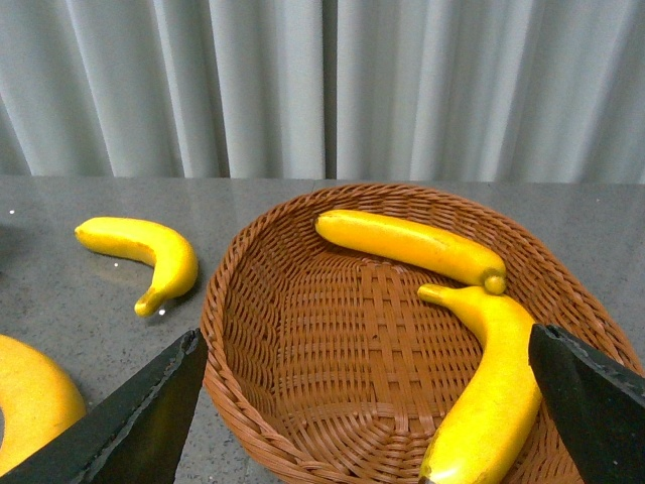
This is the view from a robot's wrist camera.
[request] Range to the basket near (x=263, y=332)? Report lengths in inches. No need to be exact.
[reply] 12 inches, roughly.
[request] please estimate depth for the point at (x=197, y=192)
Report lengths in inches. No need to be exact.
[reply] Somewhere near 24 inches.
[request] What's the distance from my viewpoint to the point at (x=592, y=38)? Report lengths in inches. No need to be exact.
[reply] 21 inches or so.
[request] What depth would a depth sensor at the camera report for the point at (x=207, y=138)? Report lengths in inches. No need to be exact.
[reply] Close to 25 inches.
